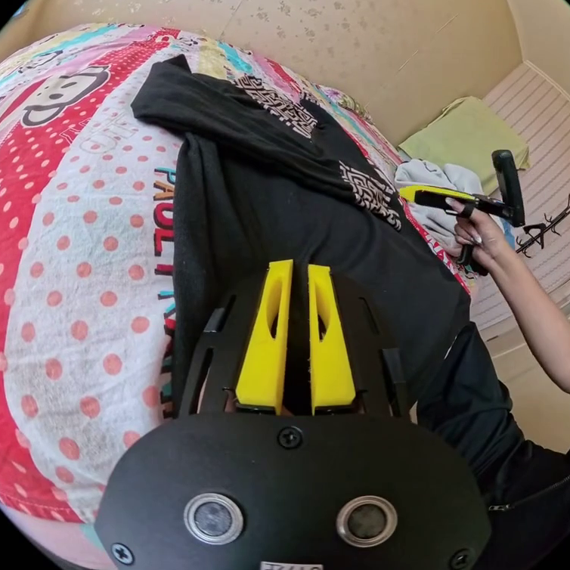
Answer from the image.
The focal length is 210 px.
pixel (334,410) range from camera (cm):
6.1
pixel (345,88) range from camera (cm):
103.5
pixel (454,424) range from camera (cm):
29.4
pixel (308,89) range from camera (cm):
79.5
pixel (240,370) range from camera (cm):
7.2
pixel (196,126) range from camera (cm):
14.7
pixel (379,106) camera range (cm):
119.7
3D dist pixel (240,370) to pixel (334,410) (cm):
3.4
